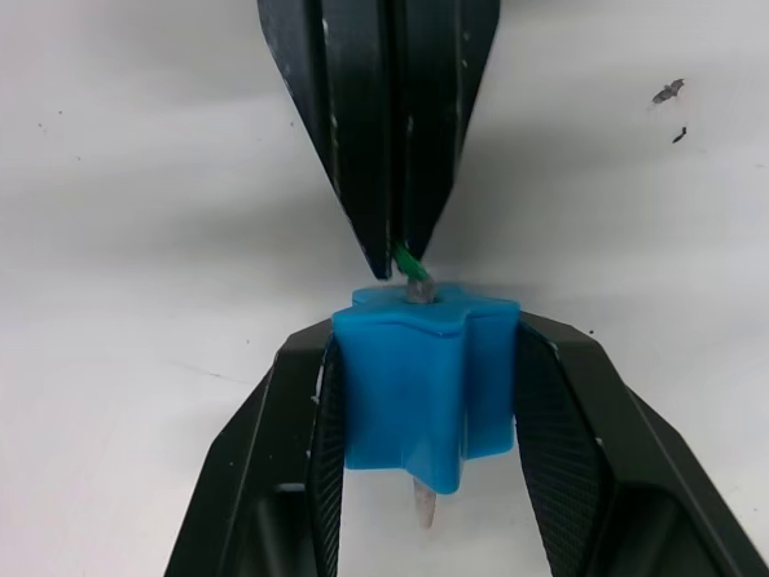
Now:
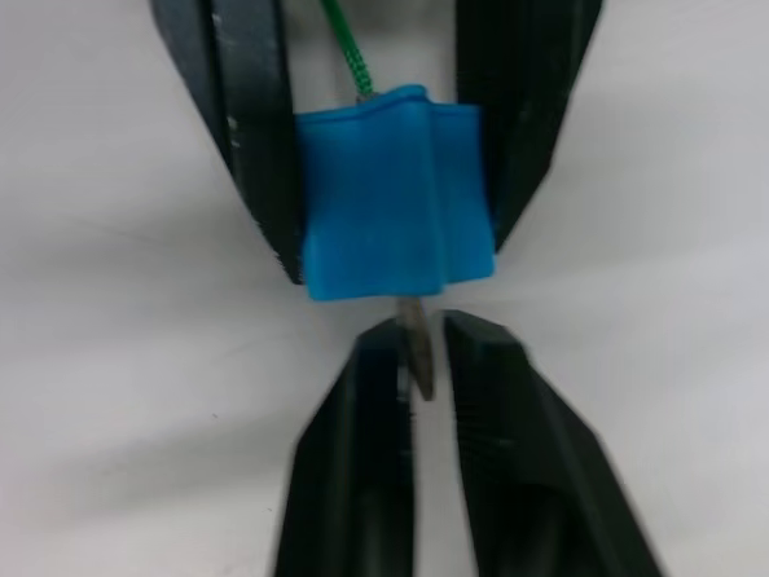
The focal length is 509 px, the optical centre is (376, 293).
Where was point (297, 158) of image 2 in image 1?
[336, 360]
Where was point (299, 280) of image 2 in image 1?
moved
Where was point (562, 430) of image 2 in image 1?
on the gripper
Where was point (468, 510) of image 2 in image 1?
on the gripper
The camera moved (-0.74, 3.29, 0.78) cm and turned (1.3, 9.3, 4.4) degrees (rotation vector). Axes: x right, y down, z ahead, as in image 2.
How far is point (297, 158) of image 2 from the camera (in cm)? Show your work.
In image 1: (336, 360)
Lens distortion: small
Without the rotation = (336, 360) rotated by (-1.3, -9.3, -4.4) degrees = (257, 380)
Parallax in y = 380 - 158 = 222 px
Pixels from centre = 380 - 293 = 87 px
Depth = (focal length * move down - pixels from centre * move ahead) / parallax = (509 * 3.29 - 87 * 0.78) / 222 = (1674.61 - 67.86) / 222 = 1606.75 / 222 = 7.2 cm
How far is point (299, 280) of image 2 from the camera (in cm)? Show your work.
In image 1: it moved, so can't triangulate
Estimated depth: about 8.3 cm
